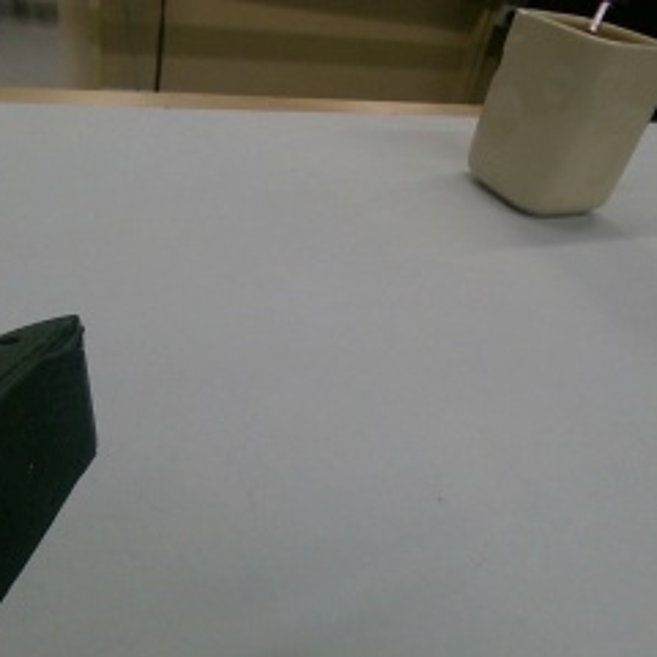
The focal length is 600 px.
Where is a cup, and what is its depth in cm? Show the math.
Pixel: (568, 113)
Opposite edges: (495, 74), (636, 141)
Size in pixels = sqrt((636 - 495)^2 + (141 - 74)^2) = 156 px
Real size: about 9.7 cm
Depth = focal length * real size / size in pixels = 600 * 9.7 / 156 = 37.3 cm
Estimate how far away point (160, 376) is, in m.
0.205
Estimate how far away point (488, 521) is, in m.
0.183
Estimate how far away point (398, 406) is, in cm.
21.6
